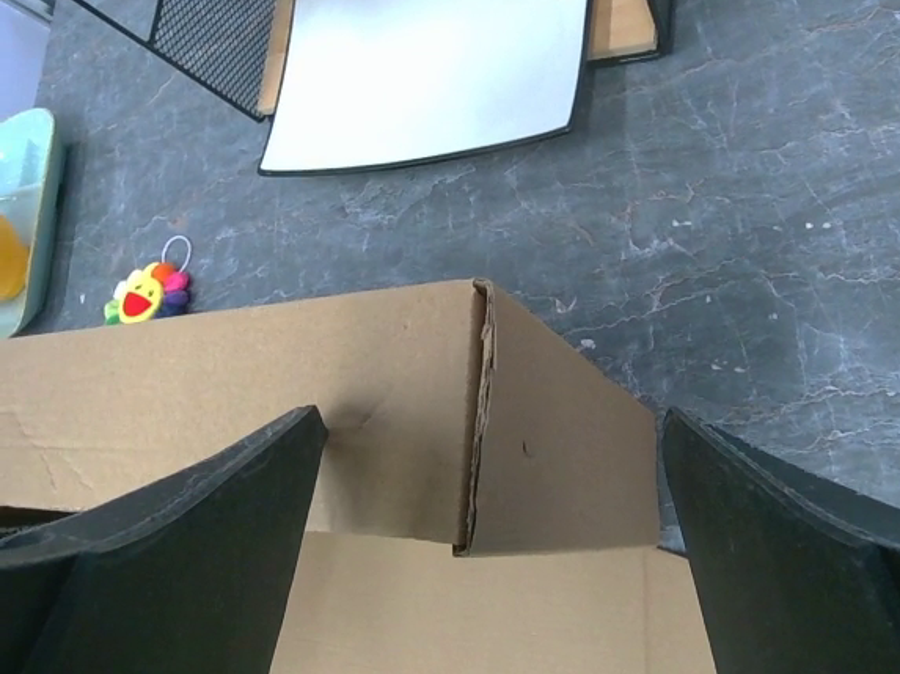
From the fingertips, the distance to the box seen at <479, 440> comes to 0.6 inches.
